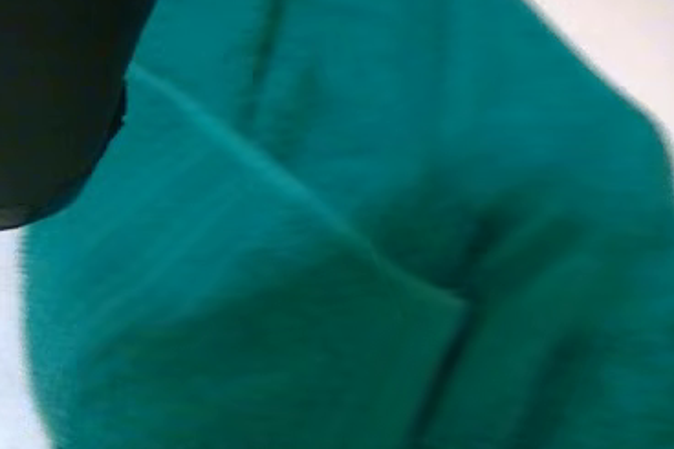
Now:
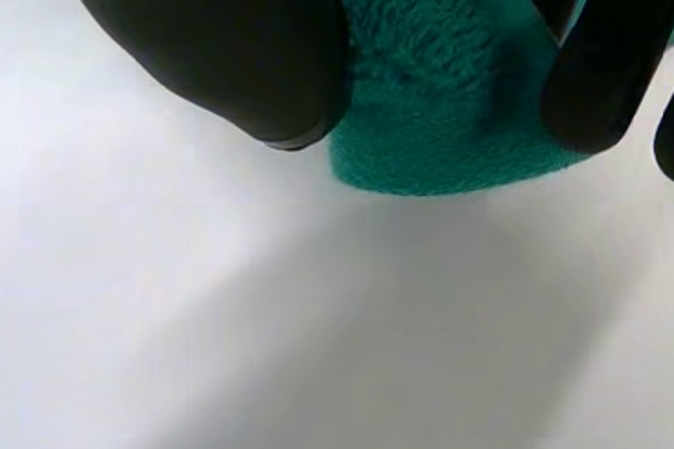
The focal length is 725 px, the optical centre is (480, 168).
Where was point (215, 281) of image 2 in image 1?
out of view
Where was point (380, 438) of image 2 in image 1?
out of view
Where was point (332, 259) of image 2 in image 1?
out of view
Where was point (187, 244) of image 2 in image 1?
out of view
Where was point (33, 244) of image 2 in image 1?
out of view
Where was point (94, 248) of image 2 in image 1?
out of view
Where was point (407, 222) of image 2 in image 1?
out of view
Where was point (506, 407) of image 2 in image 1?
out of view
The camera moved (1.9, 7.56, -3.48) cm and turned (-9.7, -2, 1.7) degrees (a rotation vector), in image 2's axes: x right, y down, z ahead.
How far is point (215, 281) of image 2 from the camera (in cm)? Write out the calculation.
In image 1: out of view, so can't triangulate
Estimated depth ~ 19.1 cm
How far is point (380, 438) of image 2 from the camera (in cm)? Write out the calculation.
In image 1: out of view, so can't triangulate
Estimated depth ~ 18.3 cm
